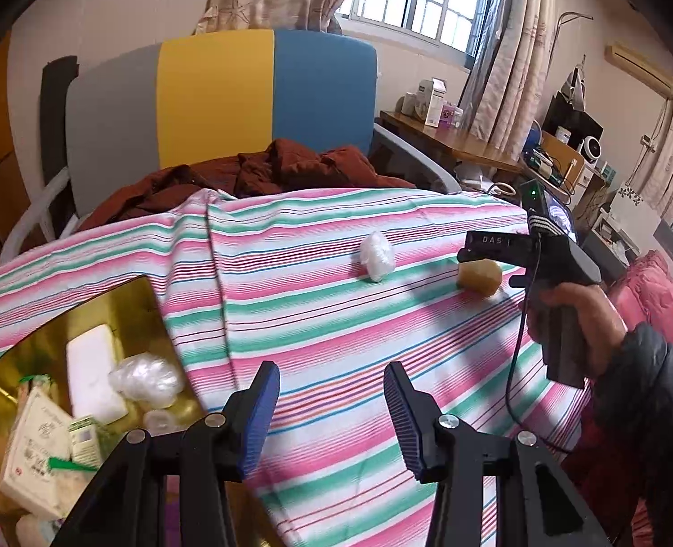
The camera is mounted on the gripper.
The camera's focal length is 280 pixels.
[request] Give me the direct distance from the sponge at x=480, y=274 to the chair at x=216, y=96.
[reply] 851 millimeters
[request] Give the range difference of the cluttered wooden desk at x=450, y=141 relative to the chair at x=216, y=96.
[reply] 250 millimeters
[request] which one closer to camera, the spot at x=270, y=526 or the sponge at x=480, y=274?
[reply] the spot at x=270, y=526
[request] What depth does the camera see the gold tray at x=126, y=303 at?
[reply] 211 millimeters
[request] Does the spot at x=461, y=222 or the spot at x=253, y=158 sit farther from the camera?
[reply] the spot at x=253, y=158
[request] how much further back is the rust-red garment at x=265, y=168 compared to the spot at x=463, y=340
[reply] 400 millimeters
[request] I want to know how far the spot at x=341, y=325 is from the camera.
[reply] 275 millimeters
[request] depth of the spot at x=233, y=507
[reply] 134 millimeters
